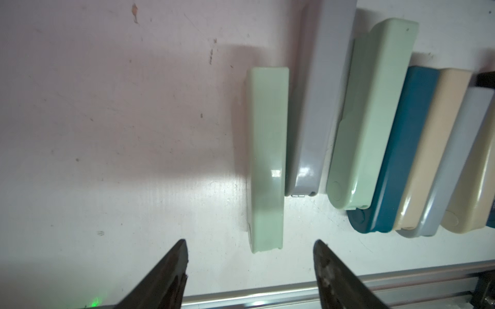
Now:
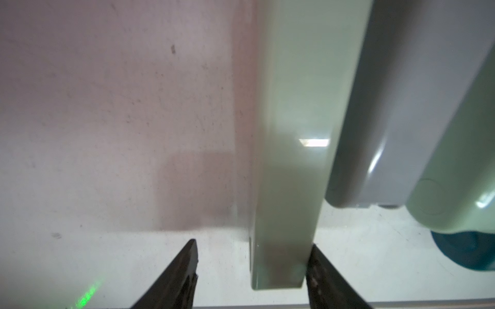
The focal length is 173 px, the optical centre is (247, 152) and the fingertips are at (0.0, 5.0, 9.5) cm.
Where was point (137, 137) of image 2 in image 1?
[174, 161]
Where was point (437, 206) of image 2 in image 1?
[338, 195]
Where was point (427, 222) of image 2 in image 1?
[337, 206]
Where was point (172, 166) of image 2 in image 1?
[193, 178]
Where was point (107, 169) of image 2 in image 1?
[150, 181]
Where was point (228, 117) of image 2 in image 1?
[228, 149]
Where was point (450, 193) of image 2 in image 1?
[342, 187]
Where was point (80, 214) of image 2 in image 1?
[123, 214]
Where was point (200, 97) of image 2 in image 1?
[213, 139]
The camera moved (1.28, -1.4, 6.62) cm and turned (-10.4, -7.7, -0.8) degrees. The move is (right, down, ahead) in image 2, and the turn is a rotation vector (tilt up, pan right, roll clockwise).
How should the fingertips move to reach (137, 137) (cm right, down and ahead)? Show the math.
Same point in image 1: (174, 161)
Lens distortion: small
Without the rotation = (174, 161) rotated by (10.4, 7.7, 0.8) degrees = (200, 129)
Disparity in x = 200 - 137 = 63 px
Pixels from centre = 200 - 247 = -47 px
Depth = (focal length × move right - pixels from centre × move ahead) / disparity = (173 × 1.28 - (-47) × 6.62) / 63 = (221.44 - (-311.14)) / 63 = 532.58 / 63 = 8.5 cm
Right of the camera = (x - centre x) × depth / focal length = (137 - 247) × 8.5 / 173 = -5.4 cm
Down from the camera = (y - centre y) × depth / focal length = (137 - 152) × 8.5 / 173 = -0.7 cm
From the fingertips = (right, down, depth) - fingertips = (-5.4, -0.7, 8.5) - (0.0, 5.0, 9.5) = (-5.4, -5.7, -1.0) cm
If I closed now, would that point be between the fingertips? no
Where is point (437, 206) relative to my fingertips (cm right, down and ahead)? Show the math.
Same point in image 1: (338, 195)
Lens distortion: small
Without the rotation = (338, 195) rotated by (10.4, 7.7, 0.8) degrees = (366, 166)
Disparity in x = 366 - 437 = -71 px
Pixels from centre = 366 - 247 = 119 px
Depth = (focal length × move right - pixels from centre × move ahead) / disparity = (173 × 1.28 - 119 × 6.62) / (-71) = (221.44 - 787.78) / (-71) = -566.34 / (-71) = 8.0 cm
Right of the camera = (x - centre x) × depth / focal length = (437 - 247) × 8.0 / 173 = 8.8 cm
Down from the camera = (y - centre y) × depth / focal length = (206 - 152) × 8.0 / 173 = 2.5 cm
From the fingertips = (right, down, depth) - fingertips = (8.8, 2.5, 8.0) - (0.0, 5.0, 9.5) = (8.8, -2.5, -1.5) cm
If I closed now, would that point be between the fingertips? no
